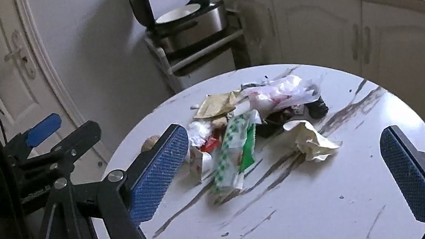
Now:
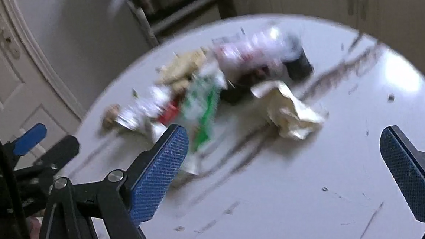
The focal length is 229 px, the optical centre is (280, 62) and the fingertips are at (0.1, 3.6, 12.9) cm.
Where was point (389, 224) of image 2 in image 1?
[391, 223]
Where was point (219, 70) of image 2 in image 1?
[255, 110]
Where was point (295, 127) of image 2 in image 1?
[317, 153]
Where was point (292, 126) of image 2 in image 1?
[314, 152]
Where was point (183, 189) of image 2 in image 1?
[228, 202]
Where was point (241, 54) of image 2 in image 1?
[271, 97]
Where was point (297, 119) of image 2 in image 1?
[319, 146]
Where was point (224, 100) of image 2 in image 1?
[259, 133]
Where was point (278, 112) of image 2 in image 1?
[304, 142]
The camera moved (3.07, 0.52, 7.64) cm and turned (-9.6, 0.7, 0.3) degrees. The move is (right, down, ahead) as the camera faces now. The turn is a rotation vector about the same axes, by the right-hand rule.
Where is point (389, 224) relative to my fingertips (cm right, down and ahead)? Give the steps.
Match in image 1: (391, 223)
Lens distortion: too large to triangulate
Estimated depth ≈ 14.2 cm
Right of the camera ≈ 9.2 cm
Down from the camera ≈ 13.7 cm
Offset = (right, down, depth) - fingertips = (9.2, 13.7, 14.2) - (0.1, 3.6, 12.9) = (9.1, 10.1, 1.3) cm
Between the fingers? no
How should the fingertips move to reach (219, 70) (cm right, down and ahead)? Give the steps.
Match in image 1: (255, 110)
Lens distortion: small
Corrected for the turn = (255, 110) rotated by (9.6, -0.7, -0.3) degrees = (253, 71)
Parallax in x = 253 - 219 = 34 px
Pixels from centre = 253 - 280 = -27 px
Depth = (focal length × move right - pixels from centre × move ahead) / parallax = (229 × 3.07 - (-27) × 7.64) / 34 = (703.03 - (-206.28)) / 34 = 909.31 / 34 = 26.7 cm
Right of the camera ≈ -7.3 cm
Down from the camera ≈ 1.0 cm
Offset = (right, down, depth) - fingertips = (-7.3, 1.0, 26.7) - (0.1, 3.6, 12.9) = (-7.4, -2.6, 13.8) cm
Between the fingers? no
